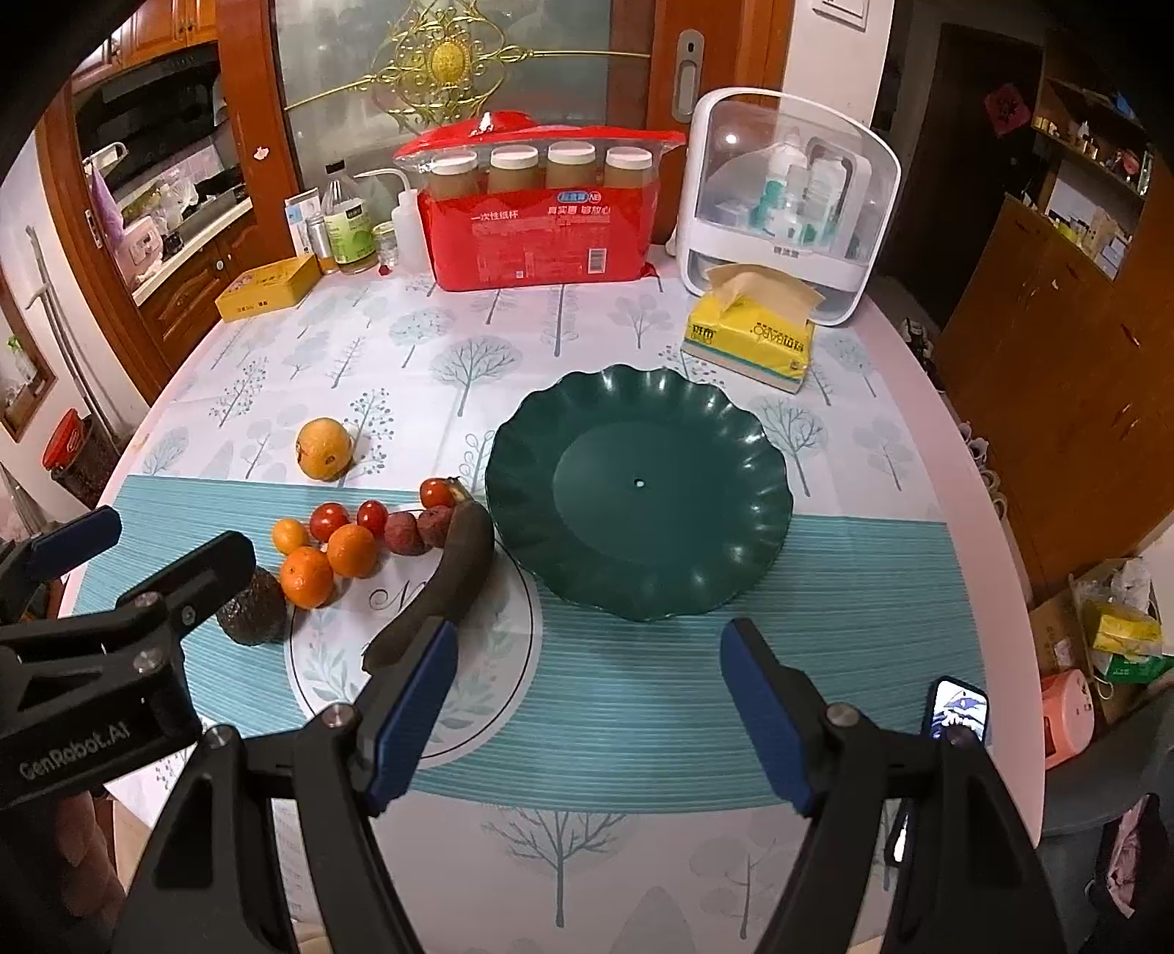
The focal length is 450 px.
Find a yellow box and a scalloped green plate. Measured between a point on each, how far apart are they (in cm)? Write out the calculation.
Yellow box: at (275, 286), depth ≈ 49.4 cm
Scalloped green plate: at (642, 494), depth ≈ 34.3 cm
Difference across the image ≈ 60.5 cm
Depth difference = 49.4 - 34.3 = 15.1 cm
Straight-line distance = √(difference across the image² + depth difference²) = √(60.5² + 15.1²) = 62.4 cm
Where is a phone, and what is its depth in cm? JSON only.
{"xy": [952, 700], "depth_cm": 23.9}
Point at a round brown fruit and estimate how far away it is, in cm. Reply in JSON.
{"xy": [401, 534], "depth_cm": 29.6}
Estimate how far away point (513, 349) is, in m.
0.448
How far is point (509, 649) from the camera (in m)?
0.280
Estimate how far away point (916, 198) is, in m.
1.845
